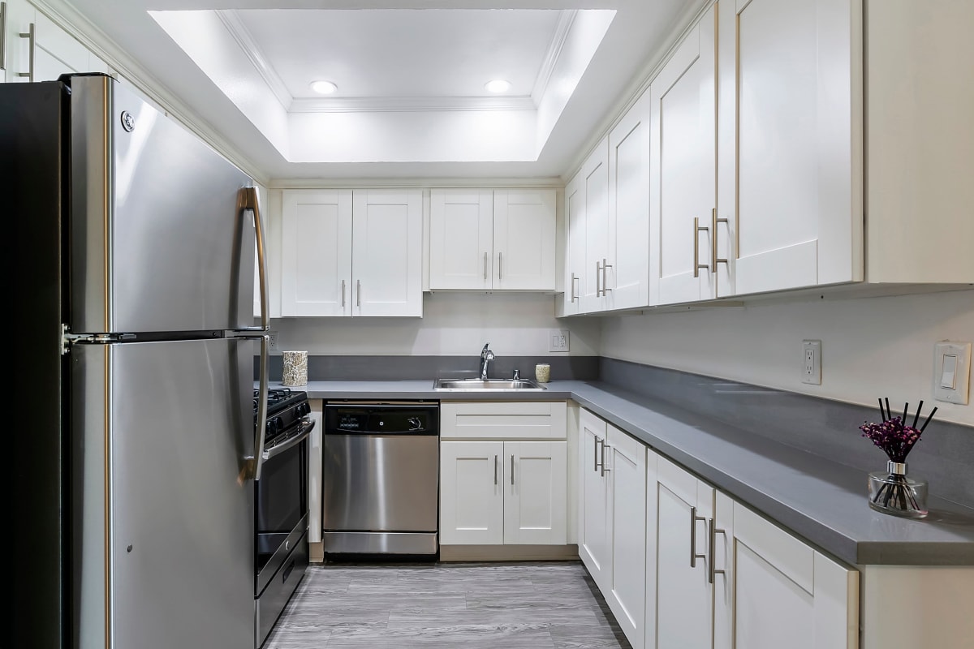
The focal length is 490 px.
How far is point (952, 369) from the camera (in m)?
0.929
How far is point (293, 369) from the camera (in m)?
2.732
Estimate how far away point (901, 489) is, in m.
0.845
